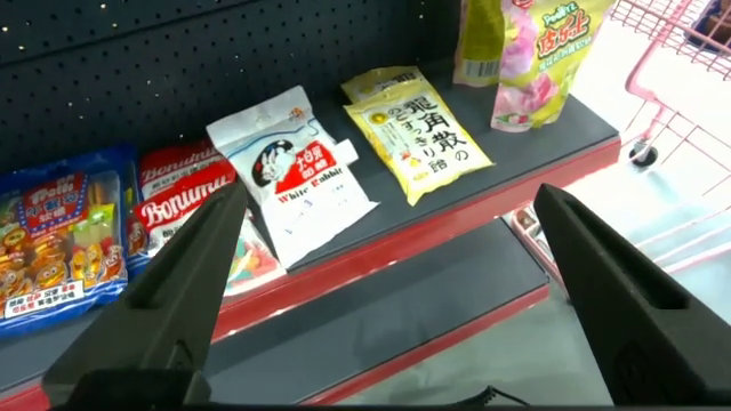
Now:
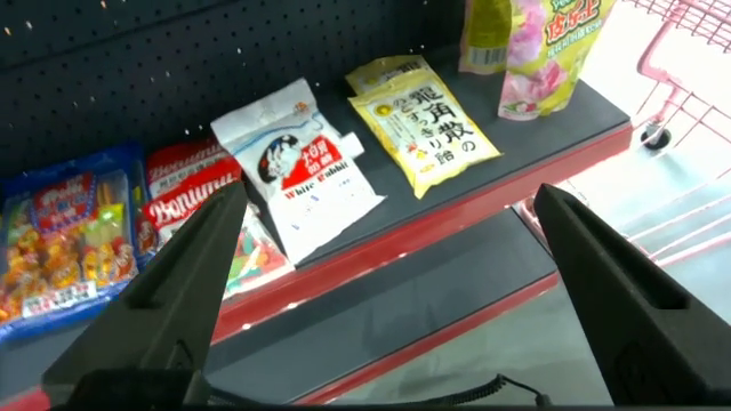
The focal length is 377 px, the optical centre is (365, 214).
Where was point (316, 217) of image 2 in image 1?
[309, 221]
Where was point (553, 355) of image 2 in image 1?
[543, 368]
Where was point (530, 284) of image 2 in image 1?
[521, 296]
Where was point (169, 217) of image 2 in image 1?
[161, 218]
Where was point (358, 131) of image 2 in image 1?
[352, 138]
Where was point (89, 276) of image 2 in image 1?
[76, 276]
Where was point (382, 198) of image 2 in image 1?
[375, 204]
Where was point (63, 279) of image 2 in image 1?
[49, 278]
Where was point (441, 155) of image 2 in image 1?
[434, 164]
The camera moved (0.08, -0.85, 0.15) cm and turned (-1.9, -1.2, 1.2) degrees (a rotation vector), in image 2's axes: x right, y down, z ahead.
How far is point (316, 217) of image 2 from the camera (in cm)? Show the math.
Same point in image 1: (309, 221)
Lens distortion: small
With the camera's turn undone = (309, 221) rotated by (1.9, 1.2, -1.2) degrees = (317, 210)
Shift in y = 210 − 217 = -7 px, too small to triangulate
Depth by eye ≈ 45.0 cm
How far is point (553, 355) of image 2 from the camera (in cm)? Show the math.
Same point in image 1: (543, 368)
Lens distortion: small
With the camera's turn undone = (543, 368) rotated by (1.9, 1.2, -1.2) degrees = (553, 351)
Shift in y = 351 − 355 = -4 px, too small to triangulate
Depth by eye ≈ 84.1 cm
